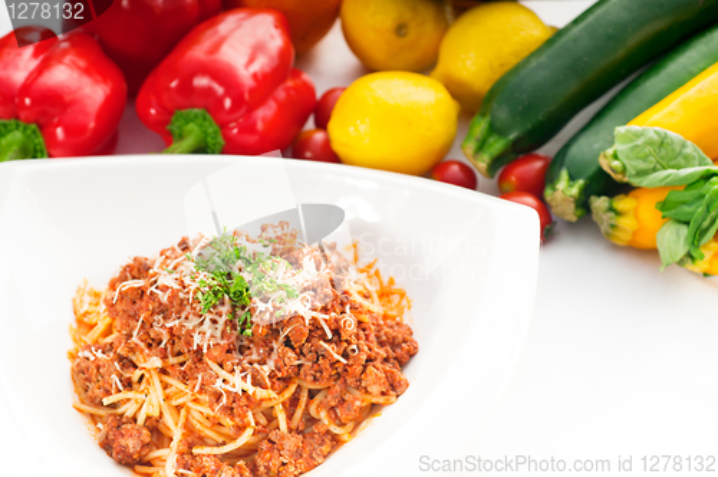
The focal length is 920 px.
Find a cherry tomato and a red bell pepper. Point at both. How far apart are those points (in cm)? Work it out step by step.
Cherry tomato: at (524, 174), depth ~ 48.6 cm
Red bell pepper: at (229, 88), depth ~ 47.6 cm
Offset in the image plane ~ 16.0 cm
Depth offset = 48.6 - 47.6 = 1.0 cm
Straight-line distance = sqrt(offset in the image plane**2 + depth offset**2) = sqrt(16.0**2 + 1.0**2) = 16.0 cm
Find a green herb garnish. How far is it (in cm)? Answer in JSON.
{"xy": [233, 279], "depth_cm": 38.7}
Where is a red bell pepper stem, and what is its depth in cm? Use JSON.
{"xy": [194, 132], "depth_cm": 47.7}
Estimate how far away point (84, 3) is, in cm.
49.2
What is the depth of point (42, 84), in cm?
46.5
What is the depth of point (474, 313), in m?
0.376
